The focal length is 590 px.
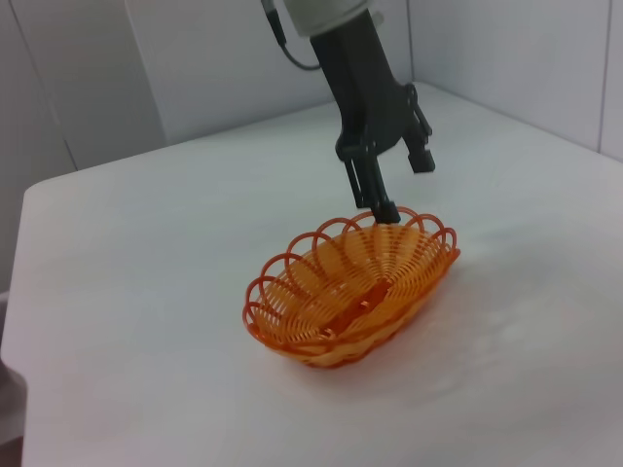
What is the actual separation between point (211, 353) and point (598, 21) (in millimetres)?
471

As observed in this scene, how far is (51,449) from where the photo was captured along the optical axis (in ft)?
1.236

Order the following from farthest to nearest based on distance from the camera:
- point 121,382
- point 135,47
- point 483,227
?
1. point 135,47
2. point 483,227
3. point 121,382

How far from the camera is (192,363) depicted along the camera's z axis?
427 mm

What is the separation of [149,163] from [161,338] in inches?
15.92

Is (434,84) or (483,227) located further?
(434,84)

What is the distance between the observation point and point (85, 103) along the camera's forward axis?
36.27 inches

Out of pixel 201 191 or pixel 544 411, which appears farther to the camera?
pixel 201 191

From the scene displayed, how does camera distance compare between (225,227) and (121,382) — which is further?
(225,227)

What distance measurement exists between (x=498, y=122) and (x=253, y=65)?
360mm

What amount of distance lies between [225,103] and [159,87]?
0.096 meters

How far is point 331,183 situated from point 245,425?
0.343 meters

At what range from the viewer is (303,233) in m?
0.541

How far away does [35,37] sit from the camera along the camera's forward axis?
2.848 feet

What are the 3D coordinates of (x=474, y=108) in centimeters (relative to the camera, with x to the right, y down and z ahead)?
(20.7, -16.8, 78.6)

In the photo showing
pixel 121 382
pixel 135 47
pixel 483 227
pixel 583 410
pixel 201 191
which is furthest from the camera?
pixel 135 47

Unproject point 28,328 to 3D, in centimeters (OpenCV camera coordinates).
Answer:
(-24.5, 7.9, 50.5)

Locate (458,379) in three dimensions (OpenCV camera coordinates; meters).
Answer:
(0.088, 0.091, 0.371)

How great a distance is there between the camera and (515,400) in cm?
34.9

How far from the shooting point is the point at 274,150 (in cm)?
77.6

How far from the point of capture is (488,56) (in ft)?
2.463

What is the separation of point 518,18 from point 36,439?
63.0 cm

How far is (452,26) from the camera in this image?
808 mm
